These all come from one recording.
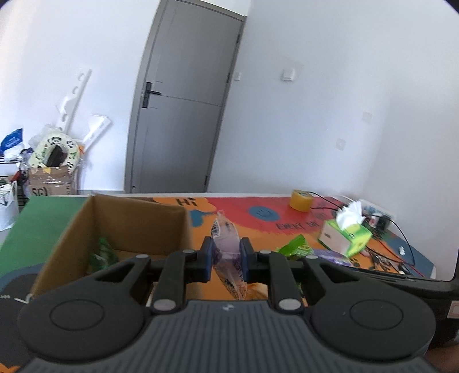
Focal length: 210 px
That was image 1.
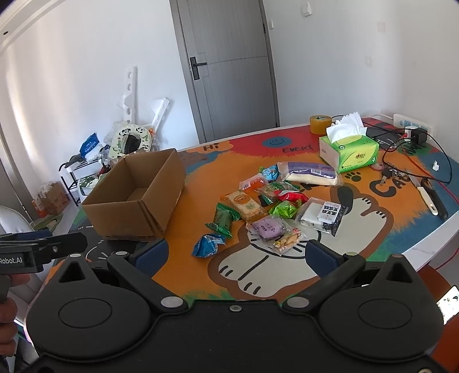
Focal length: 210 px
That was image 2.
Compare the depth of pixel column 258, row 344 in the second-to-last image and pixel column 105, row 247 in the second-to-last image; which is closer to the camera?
pixel column 258, row 344 in the second-to-last image
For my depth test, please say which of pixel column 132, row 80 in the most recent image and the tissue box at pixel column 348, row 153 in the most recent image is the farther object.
pixel column 132, row 80 in the most recent image
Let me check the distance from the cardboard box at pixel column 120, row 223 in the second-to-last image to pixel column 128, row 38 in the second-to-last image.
181.2 cm
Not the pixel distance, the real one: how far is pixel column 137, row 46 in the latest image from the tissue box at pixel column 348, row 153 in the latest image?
204.8 cm
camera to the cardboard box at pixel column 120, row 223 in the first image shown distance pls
30.3 cm
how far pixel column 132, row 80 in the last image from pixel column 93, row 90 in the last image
44.9 cm
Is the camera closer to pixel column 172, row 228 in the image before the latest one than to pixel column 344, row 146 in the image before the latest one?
yep
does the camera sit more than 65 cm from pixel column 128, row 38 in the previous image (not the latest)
yep
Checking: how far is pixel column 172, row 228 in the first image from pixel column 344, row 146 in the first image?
96.2 cm
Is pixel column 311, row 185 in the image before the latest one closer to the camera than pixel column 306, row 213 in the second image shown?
nope
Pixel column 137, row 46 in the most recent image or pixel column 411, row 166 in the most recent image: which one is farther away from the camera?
pixel column 137, row 46 in the most recent image
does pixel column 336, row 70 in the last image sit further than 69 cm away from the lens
yep
